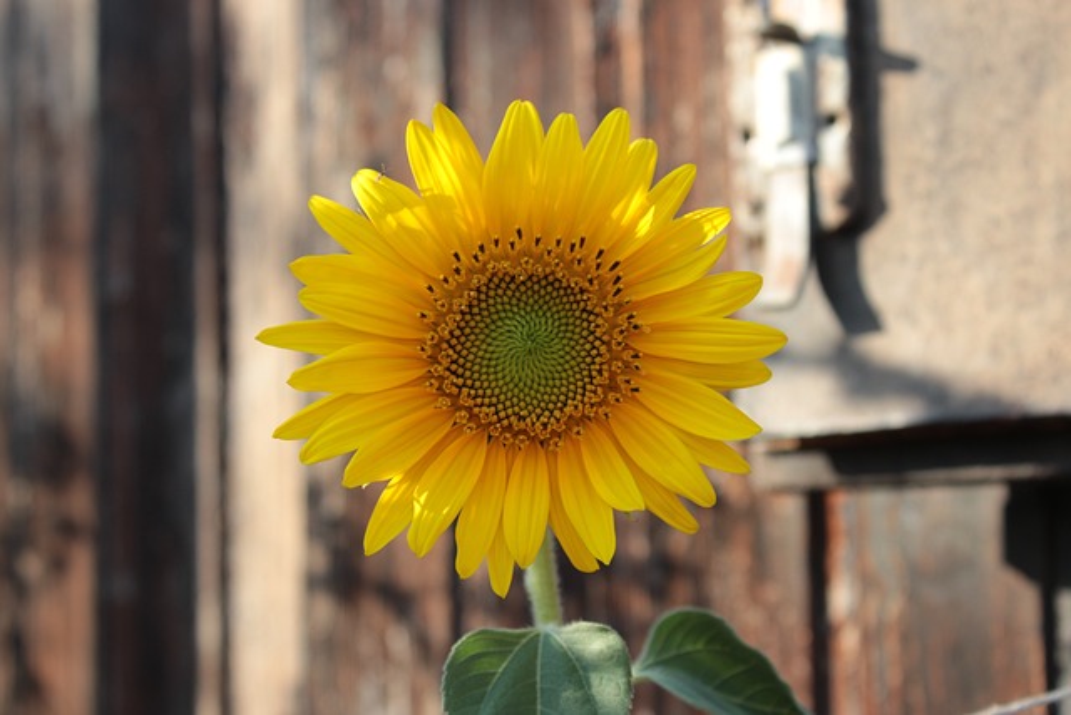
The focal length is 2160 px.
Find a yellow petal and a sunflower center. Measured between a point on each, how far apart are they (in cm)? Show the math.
Yellow petal: pixel (710, 340), depth ≈ 60.3 cm
Sunflower center: pixel (529, 340), depth ≈ 63.2 cm
Difference across the image ≈ 5.1 cm
Depth difference = 63.2 - 60.3 = 2.9 cm
Distance = √(difference across the image² + depth difference²) = √(5.1² + 2.9²) = 5.9 cm
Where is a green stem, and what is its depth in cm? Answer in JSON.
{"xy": [544, 586], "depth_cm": 60.9}
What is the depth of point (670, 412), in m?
0.602
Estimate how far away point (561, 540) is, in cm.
60.6
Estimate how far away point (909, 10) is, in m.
0.820
